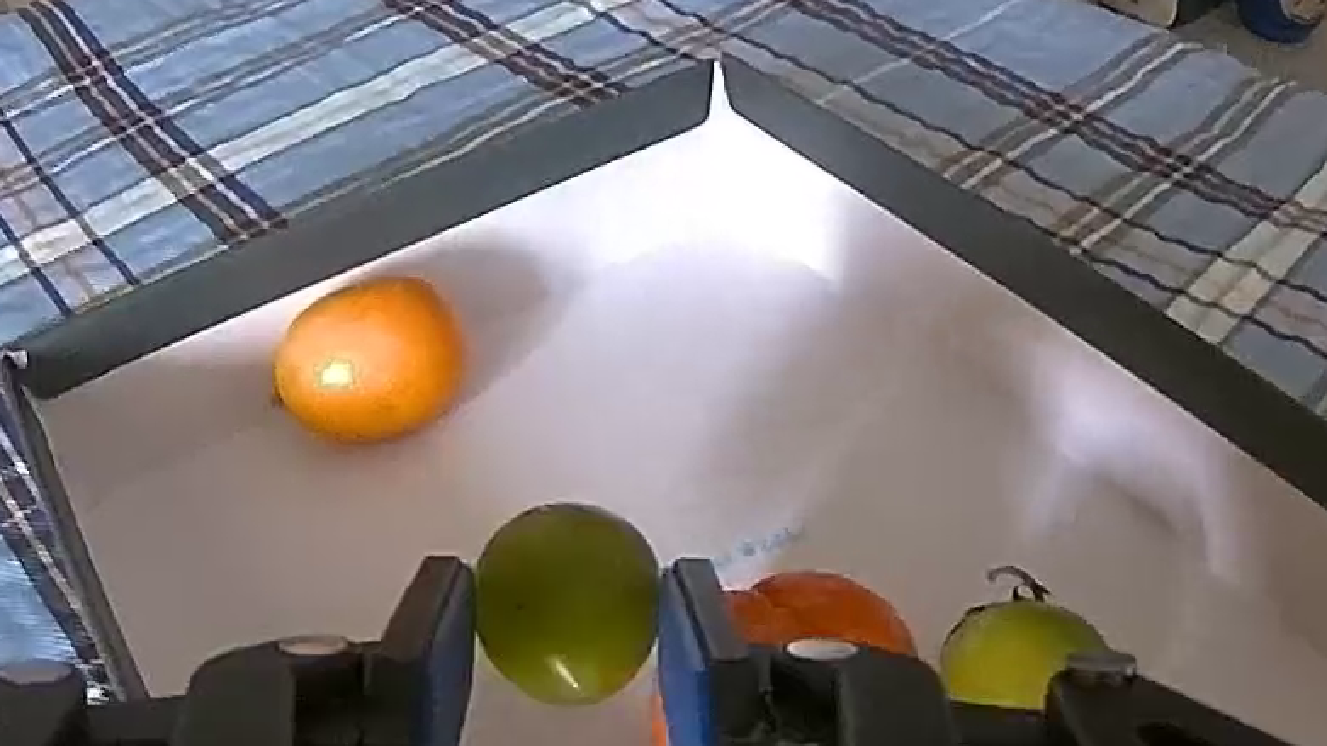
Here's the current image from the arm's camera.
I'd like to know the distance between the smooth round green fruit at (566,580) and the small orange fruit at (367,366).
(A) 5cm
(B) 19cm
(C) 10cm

(C)

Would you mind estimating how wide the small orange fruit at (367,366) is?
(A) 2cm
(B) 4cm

(B)

